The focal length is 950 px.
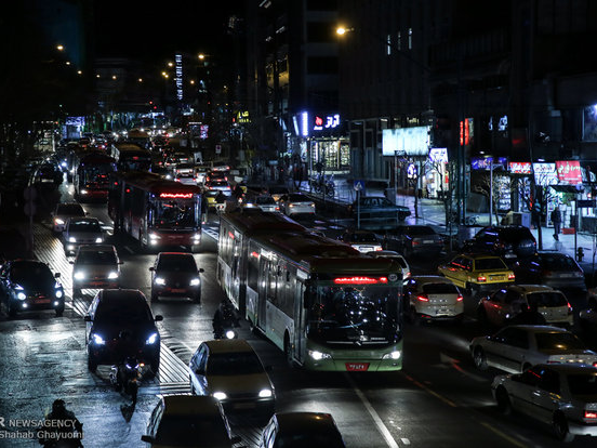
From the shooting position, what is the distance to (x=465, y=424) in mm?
17326

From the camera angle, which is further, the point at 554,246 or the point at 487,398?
the point at 554,246

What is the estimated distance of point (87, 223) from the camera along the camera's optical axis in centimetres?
4332

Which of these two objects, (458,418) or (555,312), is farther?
(555,312)

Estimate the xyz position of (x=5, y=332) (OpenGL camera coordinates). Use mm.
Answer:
(-8223, -3055, -26535)

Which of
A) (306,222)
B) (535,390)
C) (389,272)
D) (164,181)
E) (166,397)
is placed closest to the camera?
(166,397)

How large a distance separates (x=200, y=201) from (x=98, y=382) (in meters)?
22.5

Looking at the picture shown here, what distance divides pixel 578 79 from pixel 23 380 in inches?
1408

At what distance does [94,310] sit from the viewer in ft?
71.9

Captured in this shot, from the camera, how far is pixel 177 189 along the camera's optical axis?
42327mm

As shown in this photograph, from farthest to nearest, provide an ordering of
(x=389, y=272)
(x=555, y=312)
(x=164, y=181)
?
(x=164, y=181) > (x=555, y=312) > (x=389, y=272)

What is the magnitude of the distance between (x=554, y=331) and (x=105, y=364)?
10.0 metres

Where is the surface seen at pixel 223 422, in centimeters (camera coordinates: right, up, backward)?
(-108, -285, -1360)

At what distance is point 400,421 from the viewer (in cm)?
1752

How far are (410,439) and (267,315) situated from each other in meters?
8.39

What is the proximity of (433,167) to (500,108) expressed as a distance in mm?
9767

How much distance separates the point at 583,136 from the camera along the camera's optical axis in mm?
47883

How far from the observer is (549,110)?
50875mm

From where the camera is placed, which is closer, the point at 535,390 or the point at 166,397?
the point at 166,397

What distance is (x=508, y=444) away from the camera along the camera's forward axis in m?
16.0

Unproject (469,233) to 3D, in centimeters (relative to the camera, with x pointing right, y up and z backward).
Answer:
(842, -45, -4661)

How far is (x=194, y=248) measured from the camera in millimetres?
45831

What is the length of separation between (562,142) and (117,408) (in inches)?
1439
